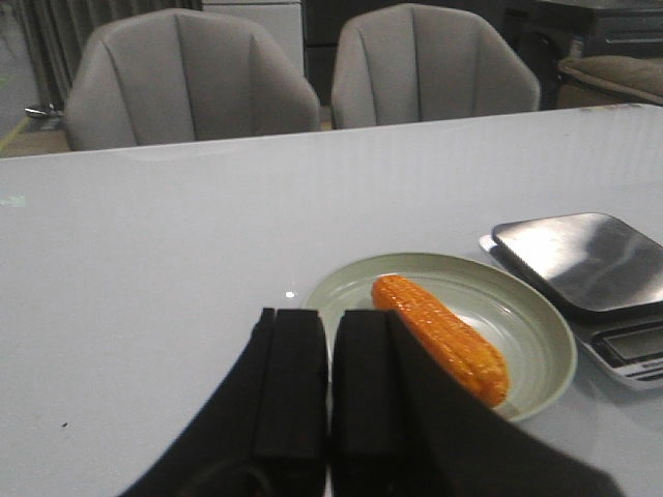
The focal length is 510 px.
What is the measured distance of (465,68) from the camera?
121.8cm

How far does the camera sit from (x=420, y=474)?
0.232 ft

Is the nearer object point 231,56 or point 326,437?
point 326,437

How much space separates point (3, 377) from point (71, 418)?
0.078 m

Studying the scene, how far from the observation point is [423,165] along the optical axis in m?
0.752

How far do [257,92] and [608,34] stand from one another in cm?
147.6

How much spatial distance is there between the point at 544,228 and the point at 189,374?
0.345 meters

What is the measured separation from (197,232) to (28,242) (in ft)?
0.591

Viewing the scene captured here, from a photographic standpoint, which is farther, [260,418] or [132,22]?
[132,22]

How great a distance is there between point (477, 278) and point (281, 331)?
37.1 centimetres

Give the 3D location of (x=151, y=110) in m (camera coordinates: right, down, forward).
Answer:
(-0.377, -0.240, 1.068)

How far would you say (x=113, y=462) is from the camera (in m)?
0.312

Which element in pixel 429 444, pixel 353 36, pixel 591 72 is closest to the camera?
pixel 429 444

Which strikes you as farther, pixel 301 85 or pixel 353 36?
pixel 353 36

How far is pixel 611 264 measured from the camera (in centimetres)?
43.0

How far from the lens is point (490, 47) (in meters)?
1.188

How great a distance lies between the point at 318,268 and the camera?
50.1 centimetres

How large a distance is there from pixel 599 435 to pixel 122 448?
0.985 feet

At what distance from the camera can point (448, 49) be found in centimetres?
121.4

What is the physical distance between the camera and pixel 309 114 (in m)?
1.071

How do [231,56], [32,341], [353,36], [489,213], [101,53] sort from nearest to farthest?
1. [32,341]
2. [489,213]
3. [101,53]
4. [231,56]
5. [353,36]

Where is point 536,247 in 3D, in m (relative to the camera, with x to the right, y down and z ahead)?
(0.181, 0.020, 0.454)

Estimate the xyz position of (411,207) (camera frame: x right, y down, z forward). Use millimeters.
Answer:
(98, -22, 625)
